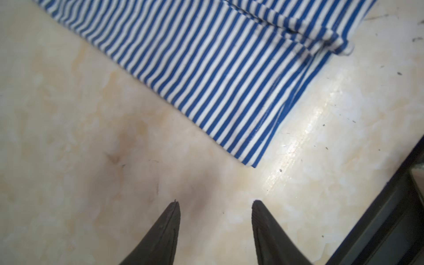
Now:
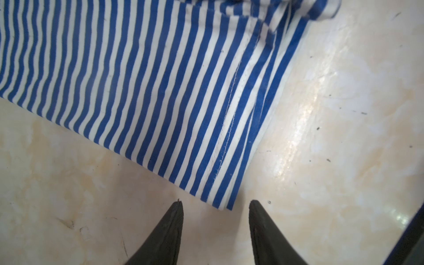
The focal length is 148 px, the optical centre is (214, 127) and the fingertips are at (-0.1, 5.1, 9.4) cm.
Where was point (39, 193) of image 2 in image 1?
[97, 129]
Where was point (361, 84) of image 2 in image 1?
[355, 102]
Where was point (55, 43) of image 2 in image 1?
[154, 22]
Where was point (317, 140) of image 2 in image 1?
[322, 132]
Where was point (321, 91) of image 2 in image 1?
[330, 101]
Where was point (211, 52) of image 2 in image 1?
[265, 58]
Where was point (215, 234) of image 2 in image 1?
[236, 186]
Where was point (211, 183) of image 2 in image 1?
[246, 144]
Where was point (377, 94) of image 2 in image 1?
[364, 111]
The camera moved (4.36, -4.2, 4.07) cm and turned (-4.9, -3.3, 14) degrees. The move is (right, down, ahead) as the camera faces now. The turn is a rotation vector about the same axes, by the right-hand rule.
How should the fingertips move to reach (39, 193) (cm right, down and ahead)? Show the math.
Match in image 1: (97, 129)
Lens distortion: small
Without the rotation = (97, 129) rotated by (4.9, 3.3, -14) degrees = (113, 143)
Disparity in x = 113 - 39 = 74 px
Pixels from centre = 113 - 214 = -101 px
Depth = (focal length · move right - pixels from centre · move ahead) / disparity = (148 · 4.36 - (-101) · 4.07) / 74 = (645.28 - (-411.07)) / 74 = 1056.35 / 74 = 14.3 cm
Right of the camera ≈ -16.9 cm
Down from the camera ≈ 6.0 cm
Offset = (right, down, depth) - fingertips = (-16.9, 6.0, 14.3) - (-0.1, 5.1, 9.4) = (-16.8, 0.9, 4.9) cm
Between the fingers? no
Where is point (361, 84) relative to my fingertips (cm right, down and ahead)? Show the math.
Match in image 1: (355, 102)
Lens distortion: small
Without the rotation = (355, 102) rotated by (4.9, 3.3, -14) degrees = (364, 49)
Disparity in y = 49 - 84 = -35 px
Pixels from centre = 49 - 127 = -78 px
Depth = (focal length · move down - pixels from centre · move ahead) / disparity = (148 · (-4.2) - (-78) · 4.07) / (-35) = (-621.6 - (-317.46)) / (-35) = -304.14 / (-35) = 8.7 cm
Right of the camera = (x - centre x) · depth / focal length = (361 - 214) · 8.7 / 148 = 8.6 cm
Down from the camera = (y - centre y) · depth / focal length = (84 - 127) · 8.7 / 148 = -2.5 cm
Offset = (right, down, depth) - fingertips = (8.6, -2.5, 8.7) - (-0.1, 5.1, 9.4) = (8.7, -7.6, -0.7) cm
Between the fingers? no
